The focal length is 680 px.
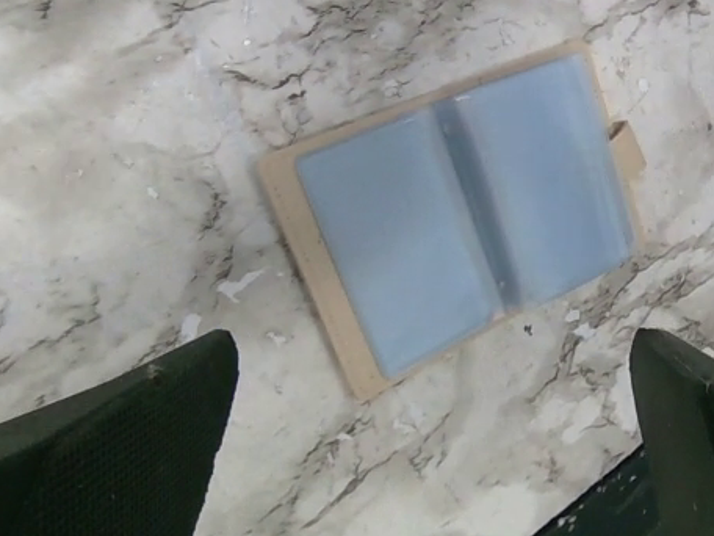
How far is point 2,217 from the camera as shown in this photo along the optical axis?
9.49 inches

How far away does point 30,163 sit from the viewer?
24.2cm

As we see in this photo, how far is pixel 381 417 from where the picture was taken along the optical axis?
0.288 metres

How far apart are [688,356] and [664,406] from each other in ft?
0.041

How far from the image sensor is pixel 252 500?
0.276 metres

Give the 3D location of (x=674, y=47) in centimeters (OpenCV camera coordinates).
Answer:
(15.7, -10.9, 31.4)

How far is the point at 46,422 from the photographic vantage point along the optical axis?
100mm

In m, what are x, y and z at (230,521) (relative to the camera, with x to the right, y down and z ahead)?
(-0.047, 0.098, 0.274)

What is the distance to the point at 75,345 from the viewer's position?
25.1cm

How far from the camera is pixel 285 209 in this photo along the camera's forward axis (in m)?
0.262

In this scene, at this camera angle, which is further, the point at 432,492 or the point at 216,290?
the point at 432,492

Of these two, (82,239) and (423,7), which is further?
(423,7)

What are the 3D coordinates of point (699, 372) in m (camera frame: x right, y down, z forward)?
(0.057, 0.017, 0.106)

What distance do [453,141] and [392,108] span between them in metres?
0.028

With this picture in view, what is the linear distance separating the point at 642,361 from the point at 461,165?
0.500 feet

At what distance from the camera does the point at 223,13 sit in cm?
25.3

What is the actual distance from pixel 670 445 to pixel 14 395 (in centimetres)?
21.5

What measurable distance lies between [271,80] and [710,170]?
0.226 meters

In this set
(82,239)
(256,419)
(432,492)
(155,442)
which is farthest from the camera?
(432,492)

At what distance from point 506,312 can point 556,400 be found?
58 mm

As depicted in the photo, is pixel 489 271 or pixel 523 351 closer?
pixel 489 271

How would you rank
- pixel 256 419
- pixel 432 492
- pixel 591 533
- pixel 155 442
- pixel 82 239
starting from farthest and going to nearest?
pixel 591 533 > pixel 432 492 > pixel 256 419 > pixel 82 239 > pixel 155 442

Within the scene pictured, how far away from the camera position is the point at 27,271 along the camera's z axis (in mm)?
245
